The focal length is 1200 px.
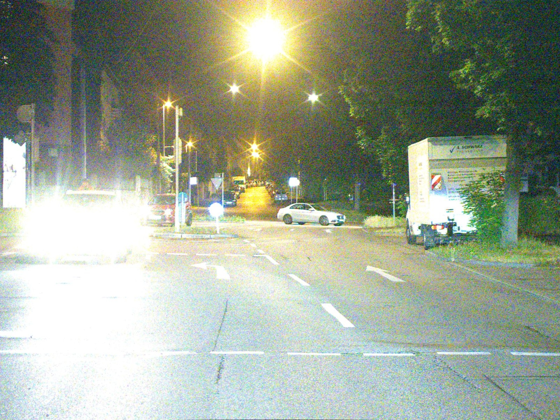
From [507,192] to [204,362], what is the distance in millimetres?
19891

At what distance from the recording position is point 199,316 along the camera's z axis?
15.0 metres

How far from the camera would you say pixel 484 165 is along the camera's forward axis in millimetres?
31547

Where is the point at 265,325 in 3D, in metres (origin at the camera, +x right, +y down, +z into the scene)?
(-0.17, 1.34, 14.06)

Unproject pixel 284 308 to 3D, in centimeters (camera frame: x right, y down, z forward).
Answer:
(6, 132, 1626)

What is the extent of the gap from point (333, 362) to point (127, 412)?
3.08m

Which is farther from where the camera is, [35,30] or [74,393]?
[35,30]

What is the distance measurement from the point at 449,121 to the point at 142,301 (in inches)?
1079

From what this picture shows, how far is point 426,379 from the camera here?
10.1m

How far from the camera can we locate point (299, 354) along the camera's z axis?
37.8 ft

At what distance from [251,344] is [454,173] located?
65.8 feet

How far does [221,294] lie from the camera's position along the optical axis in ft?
58.9

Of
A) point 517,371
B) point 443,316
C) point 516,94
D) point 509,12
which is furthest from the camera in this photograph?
point 516,94

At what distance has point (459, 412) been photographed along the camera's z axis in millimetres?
8523

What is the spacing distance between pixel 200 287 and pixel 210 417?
11.0 m

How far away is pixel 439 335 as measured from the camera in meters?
13.2

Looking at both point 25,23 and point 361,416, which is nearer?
point 361,416

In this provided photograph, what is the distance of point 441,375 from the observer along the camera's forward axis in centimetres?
1030

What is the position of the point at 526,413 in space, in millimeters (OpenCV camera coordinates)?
(1738, 1427, 8470)

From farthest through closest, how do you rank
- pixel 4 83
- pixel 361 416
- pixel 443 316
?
pixel 4 83, pixel 443 316, pixel 361 416

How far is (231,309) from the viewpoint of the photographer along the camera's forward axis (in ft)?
51.7

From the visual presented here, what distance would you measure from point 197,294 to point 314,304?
6.73 ft

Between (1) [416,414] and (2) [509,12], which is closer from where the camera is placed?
(1) [416,414]
